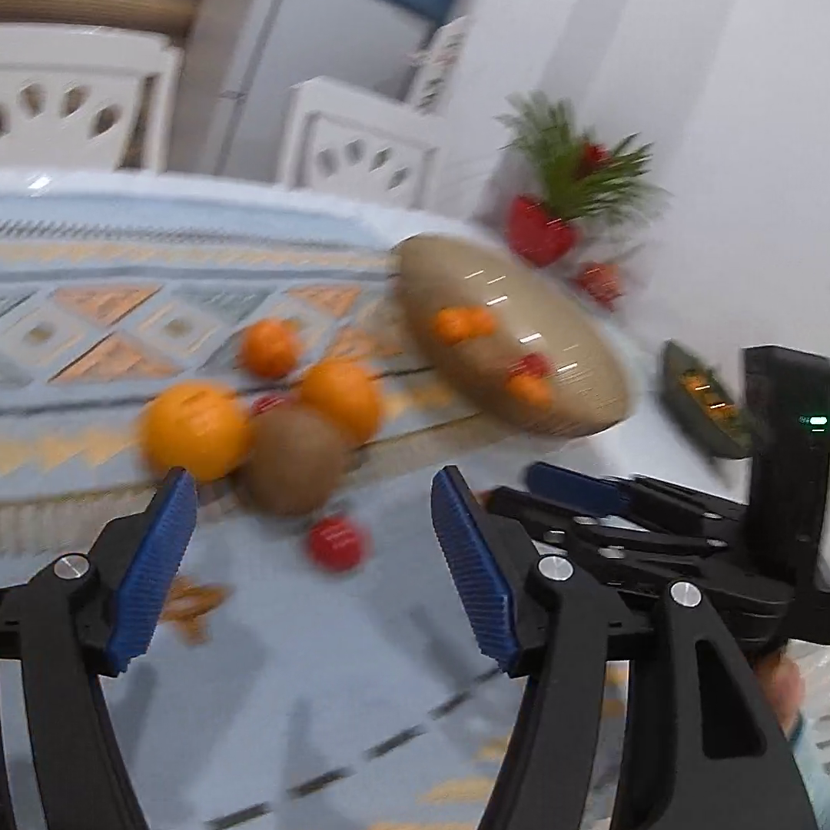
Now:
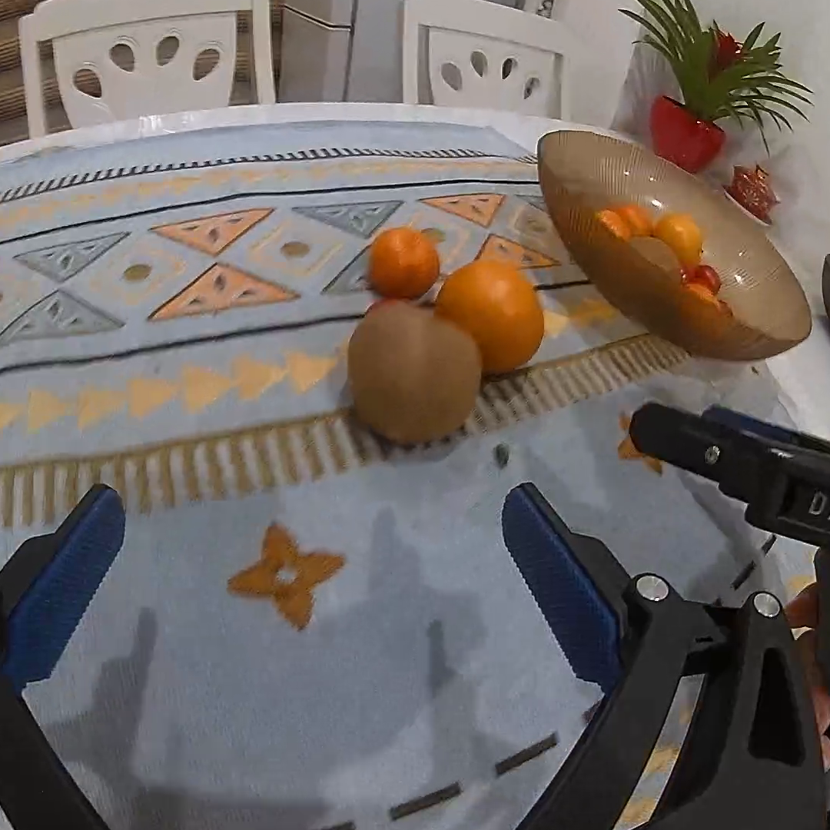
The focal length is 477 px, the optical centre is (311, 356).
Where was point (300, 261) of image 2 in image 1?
[183, 339]
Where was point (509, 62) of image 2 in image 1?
[383, 153]
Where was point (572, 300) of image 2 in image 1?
[414, 385]
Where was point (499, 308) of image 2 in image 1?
[345, 397]
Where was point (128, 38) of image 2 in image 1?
[42, 81]
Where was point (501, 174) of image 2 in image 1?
[362, 267]
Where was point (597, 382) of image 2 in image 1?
[429, 456]
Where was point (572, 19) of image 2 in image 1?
[451, 114]
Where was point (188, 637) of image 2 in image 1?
hidden
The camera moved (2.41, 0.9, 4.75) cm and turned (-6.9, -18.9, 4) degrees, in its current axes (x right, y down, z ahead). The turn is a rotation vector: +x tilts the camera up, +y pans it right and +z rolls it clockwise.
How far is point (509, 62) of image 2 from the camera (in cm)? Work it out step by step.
In image 1: (383, 153)
Lens distortion: too large to triangulate
Estimated depth ≈ 66.9 cm
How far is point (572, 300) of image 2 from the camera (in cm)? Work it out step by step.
In image 1: (414, 385)
Lens distortion: too large to triangulate
Estimated depth ≈ 29.2 cm
